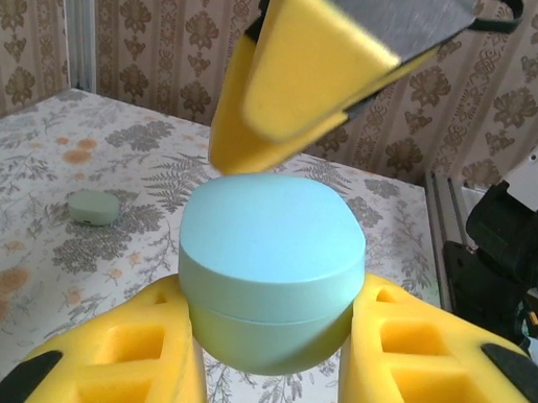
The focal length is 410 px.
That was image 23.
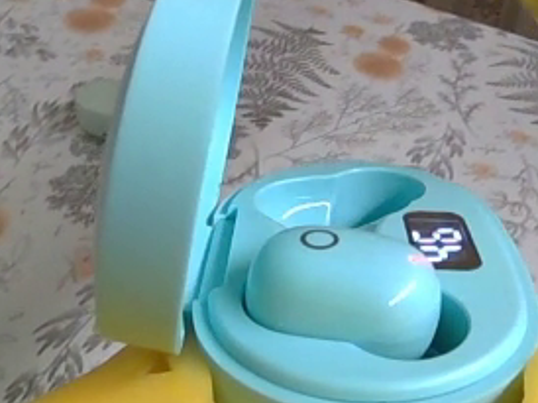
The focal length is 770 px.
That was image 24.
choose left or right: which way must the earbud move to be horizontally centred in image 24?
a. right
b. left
b
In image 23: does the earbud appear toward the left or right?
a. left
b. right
a
